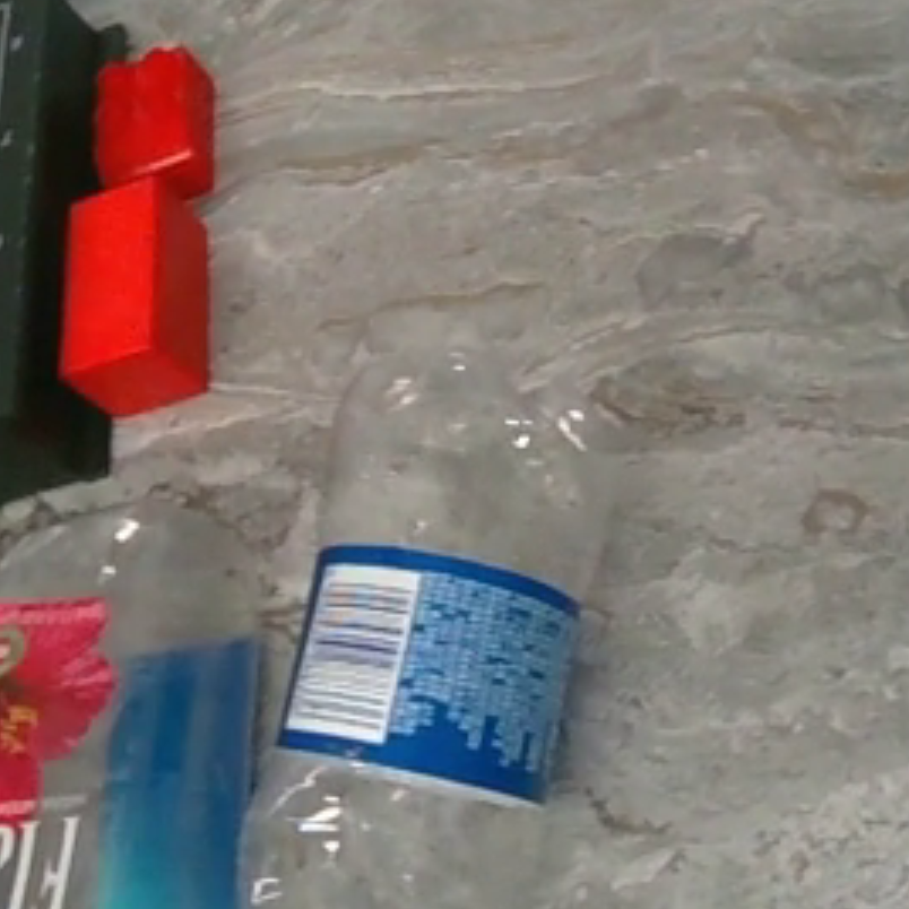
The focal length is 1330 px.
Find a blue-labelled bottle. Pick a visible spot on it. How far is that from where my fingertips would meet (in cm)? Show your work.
Where the fingertips would meet: pixel (552, 815), depth: about 9.3 cm
Blue-labelled bottle: pixel (391, 822), depth: about 24.3 cm
Forward = object depth - fingertip depth = 24.3 - 9.3 = 15.0 cm
Right of the fingertips: about -2.8 cm
Down from the fingertips: about 5.8 cm
Total distance = sqrt(forward^2 + right^2 + down^2) = sqrt(15.0^2 + (-2.8)^2 + 5.8^2) = 16.3 cm
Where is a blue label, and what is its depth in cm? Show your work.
Position in the image: (432, 652)
Edges: (304, 639), (565, 696)
Span in the image = sqrt((565 - 304)^2 + (696 - 639)^2) = 267 px
True span: about 5.4 cm
Distance = focal length * true span / span in the image = 1330 * 5.4 / 267 = 26.9 cm
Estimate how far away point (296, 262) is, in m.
0.39
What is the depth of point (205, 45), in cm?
45.1
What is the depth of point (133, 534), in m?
0.30
